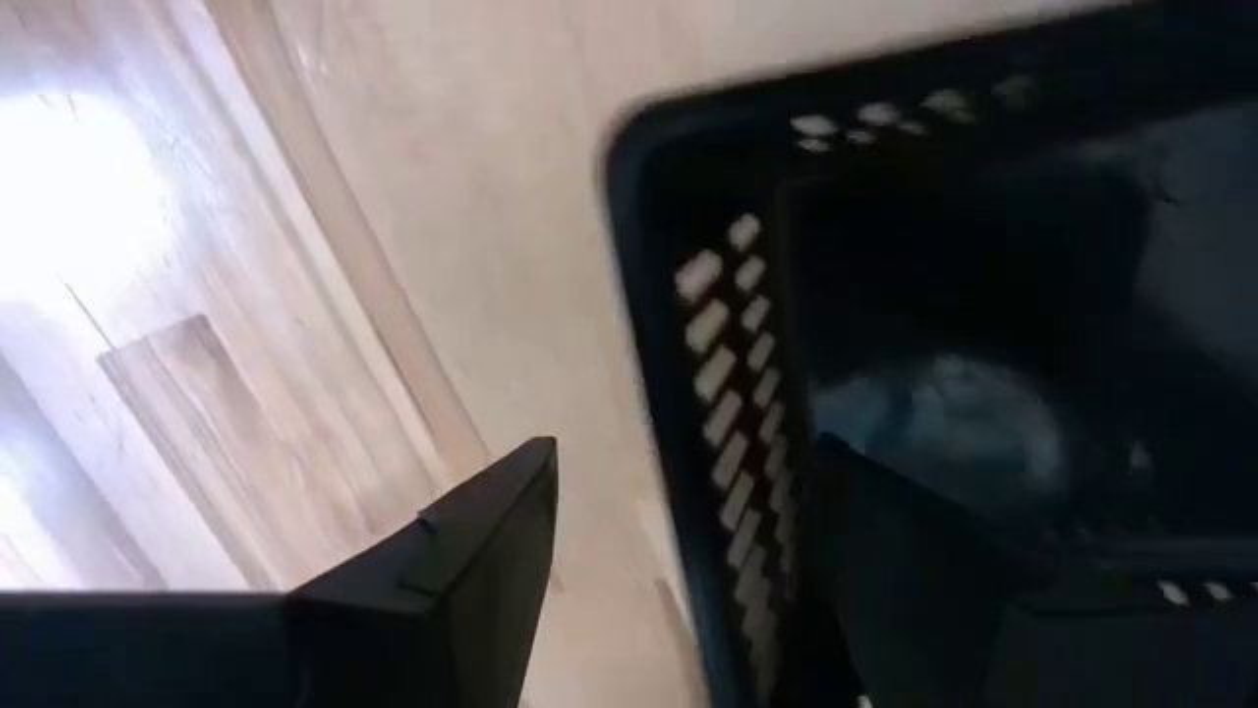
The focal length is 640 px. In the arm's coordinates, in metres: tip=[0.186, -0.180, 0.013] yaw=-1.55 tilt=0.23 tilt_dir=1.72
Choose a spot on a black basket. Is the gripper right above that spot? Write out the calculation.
Black basket: pixel (944, 354)
Spot straight below the gripper: (717, 383)
Gap right in the picture ≈ 0.046 m
Gap up in the picture ≈ 0.010 m
Picture right, in the arm's axes = (cos(yaw), sin(yaw)) = (cos(-1.55), sin(-1.55)) = (0.021, -1.000)
Picture up, in the arm's axes = (-sin(yaw), cos(yaw)) = (1.000, 0.021)
Move = gap right × picture right + gap up × picture up = 0.046 × (0.021, -1.000) + 0.010 × (1.000, 0.021) = (0.011, -0.046) m
Target = tip + move = (0.186, -0.180) + (0.011, -0.046) = (0.197, -0.226) m
Length of the move = √(0.011² + (-0.046)²) = 0.047 m
Lined up (within 0.02 m)? 0.047 ≥ 0.02, so no
